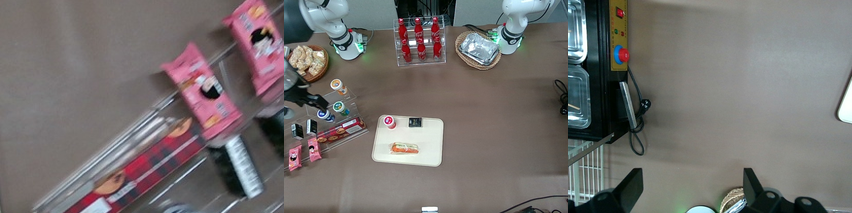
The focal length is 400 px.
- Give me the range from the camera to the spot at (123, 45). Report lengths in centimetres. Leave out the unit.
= 60.7
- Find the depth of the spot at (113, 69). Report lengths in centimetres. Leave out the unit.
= 60.2
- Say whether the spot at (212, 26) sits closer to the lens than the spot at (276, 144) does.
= No.
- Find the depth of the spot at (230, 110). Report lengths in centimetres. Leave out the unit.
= 56.0
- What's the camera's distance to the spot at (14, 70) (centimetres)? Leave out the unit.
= 57.6
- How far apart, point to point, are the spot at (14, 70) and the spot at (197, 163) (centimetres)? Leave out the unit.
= 30.2
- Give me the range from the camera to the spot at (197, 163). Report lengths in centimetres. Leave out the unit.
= 59.8
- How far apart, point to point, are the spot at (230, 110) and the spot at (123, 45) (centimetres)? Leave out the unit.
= 18.3
